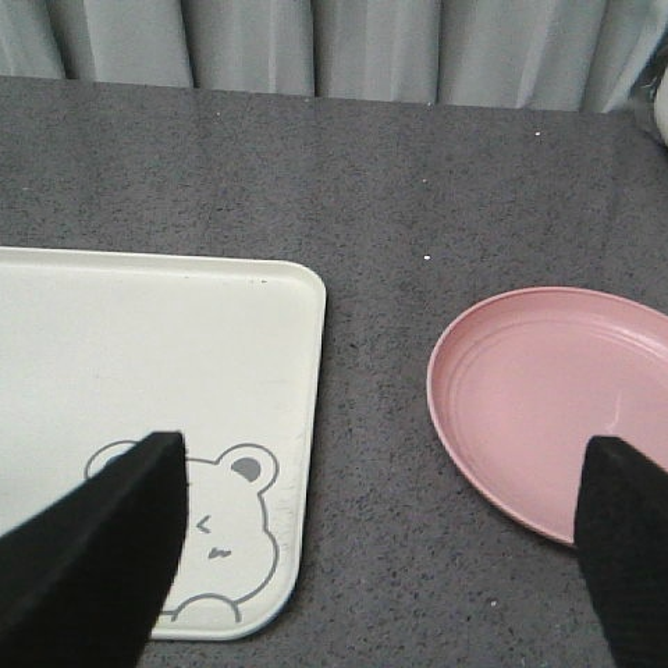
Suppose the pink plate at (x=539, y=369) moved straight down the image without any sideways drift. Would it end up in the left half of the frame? No
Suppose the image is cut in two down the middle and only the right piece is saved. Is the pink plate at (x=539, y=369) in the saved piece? Yes
